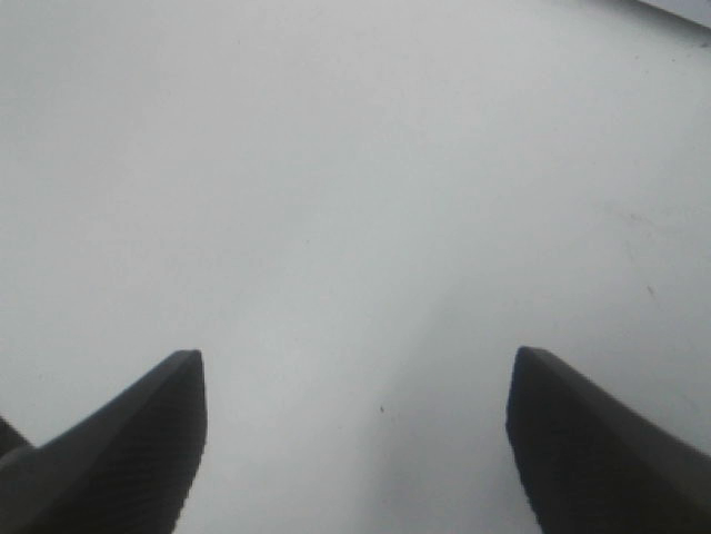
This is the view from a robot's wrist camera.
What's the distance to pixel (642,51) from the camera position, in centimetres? 26.2 centimetres.
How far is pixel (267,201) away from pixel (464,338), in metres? 0.112 metres.
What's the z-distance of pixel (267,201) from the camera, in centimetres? 26.7 centimetres.
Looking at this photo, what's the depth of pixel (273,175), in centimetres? 27.1 centimetres.
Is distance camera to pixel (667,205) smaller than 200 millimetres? No.
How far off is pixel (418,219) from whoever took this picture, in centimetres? 25.4 centimetres.
